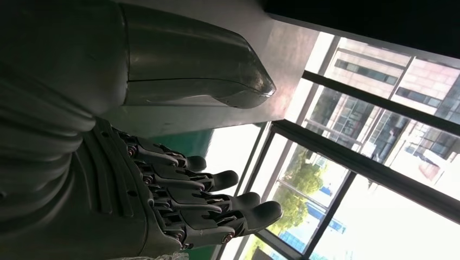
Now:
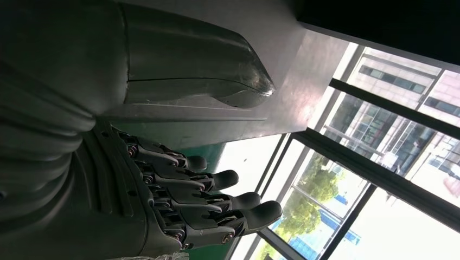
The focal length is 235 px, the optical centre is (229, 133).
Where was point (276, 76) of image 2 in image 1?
hidden
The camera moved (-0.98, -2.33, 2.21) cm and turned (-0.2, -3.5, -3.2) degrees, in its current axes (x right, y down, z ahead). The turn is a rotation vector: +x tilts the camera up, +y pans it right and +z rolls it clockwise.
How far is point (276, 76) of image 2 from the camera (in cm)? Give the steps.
Match in image 1: hidden, so can't triangulate
Estimated depth ≈ 33.2 cm
